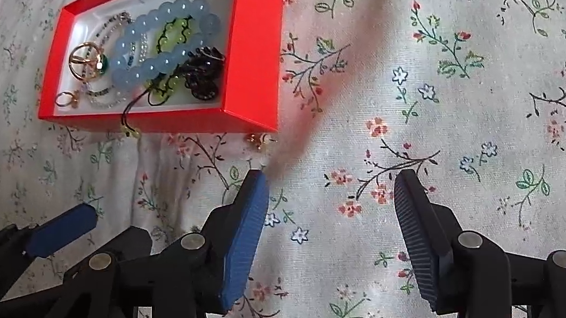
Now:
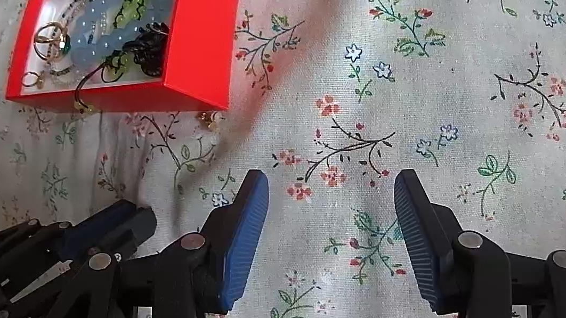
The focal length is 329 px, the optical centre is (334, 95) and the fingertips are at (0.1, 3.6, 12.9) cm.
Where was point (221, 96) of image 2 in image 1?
[271, 118]
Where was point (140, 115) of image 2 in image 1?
[184, 136]
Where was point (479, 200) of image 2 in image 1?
[517, 211]
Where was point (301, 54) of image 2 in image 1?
[350, 77]
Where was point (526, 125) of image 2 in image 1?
[558, 140]
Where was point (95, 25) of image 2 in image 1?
[135, 47]
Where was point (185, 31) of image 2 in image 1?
[240, 56]
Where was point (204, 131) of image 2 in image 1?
[253, 152]
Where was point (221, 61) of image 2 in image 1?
[269, 84]
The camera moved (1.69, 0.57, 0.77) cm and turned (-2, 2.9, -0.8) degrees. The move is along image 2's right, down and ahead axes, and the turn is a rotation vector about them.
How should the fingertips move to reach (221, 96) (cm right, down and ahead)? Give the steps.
In image 1: (271, 118)
Lens distortion: too large to triangulate
Estimated depth ≈ 17.0 cm
Right of the camera ≈ -6.1 cm
Down from the camera ≈ 0.0 cm
From the fingertips = (right, down, depth) − fingertips = (-6.1, 0.0, 17.0) − (0.1, 3.6, 12.9) = (-6.2, -3.6, 4.1) cm
Between the fingers? no
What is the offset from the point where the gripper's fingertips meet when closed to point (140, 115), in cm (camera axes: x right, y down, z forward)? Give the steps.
In image 1: (184, 136)
Lens distortion: too large to triangulate
Estimated depth ≈ 18.6 cm
Right of the camera ≈ -12.5 cm
Down from the camera ≈ 1.3 cm
From the fingertips = (right, down, depth) − fingertips = (-12.5, 1.3, 18.6) − (0.1, 3.6, 12.9) = (-12.6, -2.3, 5.7) cm
Between the fingers? no
